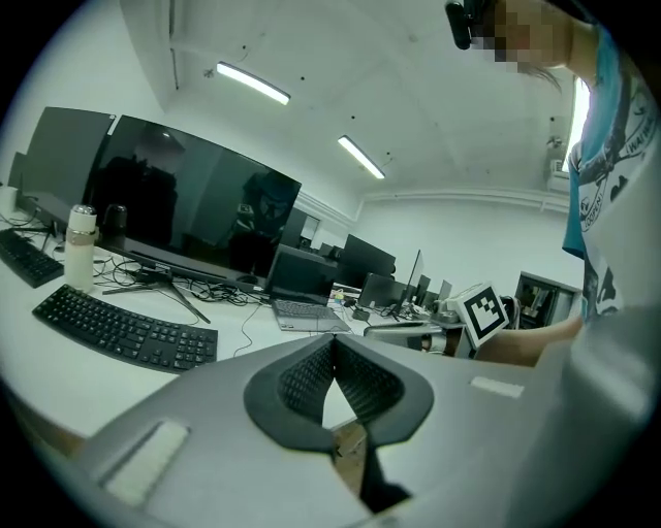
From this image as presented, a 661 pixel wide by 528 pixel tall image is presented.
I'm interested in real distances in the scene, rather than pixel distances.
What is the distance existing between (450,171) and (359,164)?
6.198 feet

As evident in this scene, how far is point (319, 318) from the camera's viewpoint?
24.92 inches

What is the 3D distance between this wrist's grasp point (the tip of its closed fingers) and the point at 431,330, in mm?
135

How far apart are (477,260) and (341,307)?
8.443ft

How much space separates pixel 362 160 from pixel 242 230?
2.721 m

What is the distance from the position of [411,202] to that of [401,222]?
501mm

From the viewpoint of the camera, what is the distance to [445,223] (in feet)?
8.157

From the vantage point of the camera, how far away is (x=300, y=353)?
0.253 feet

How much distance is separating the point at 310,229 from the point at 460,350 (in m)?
3.907

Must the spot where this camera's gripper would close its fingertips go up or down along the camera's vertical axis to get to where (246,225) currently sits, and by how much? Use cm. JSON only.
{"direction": "up", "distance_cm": 14.8}

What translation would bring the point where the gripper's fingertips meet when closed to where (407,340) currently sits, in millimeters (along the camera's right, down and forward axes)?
(86, 49, 62)

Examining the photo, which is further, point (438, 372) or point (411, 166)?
point (411, 166)

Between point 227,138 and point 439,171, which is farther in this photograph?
point 439,171

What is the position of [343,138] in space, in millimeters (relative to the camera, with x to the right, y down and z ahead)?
(170, -1891, 2065)

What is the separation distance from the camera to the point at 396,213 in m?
3.326

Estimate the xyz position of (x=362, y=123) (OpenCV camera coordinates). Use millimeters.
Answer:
(503, -2339, 2132)

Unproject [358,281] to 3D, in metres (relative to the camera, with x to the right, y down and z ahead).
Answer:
(0.206, 0.165, 1.200)

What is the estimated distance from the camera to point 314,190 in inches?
128.77

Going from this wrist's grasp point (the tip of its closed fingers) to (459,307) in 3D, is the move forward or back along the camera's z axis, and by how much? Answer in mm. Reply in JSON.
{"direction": "forward", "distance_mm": 47}

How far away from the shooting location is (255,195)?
0.382 m

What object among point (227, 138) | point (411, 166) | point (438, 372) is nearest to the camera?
point (438, 372)

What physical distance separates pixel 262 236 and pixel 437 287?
9.458 feet

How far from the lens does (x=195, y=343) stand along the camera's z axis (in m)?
0.233

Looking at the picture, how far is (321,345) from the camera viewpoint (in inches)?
3.65

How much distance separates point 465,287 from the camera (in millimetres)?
2058

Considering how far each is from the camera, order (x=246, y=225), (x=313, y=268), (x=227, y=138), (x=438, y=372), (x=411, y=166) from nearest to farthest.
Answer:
(x=438, y=372) < (x=246, y=225) < (x=313, y=268) < (x=227, y=138) < (x=411, y=166)
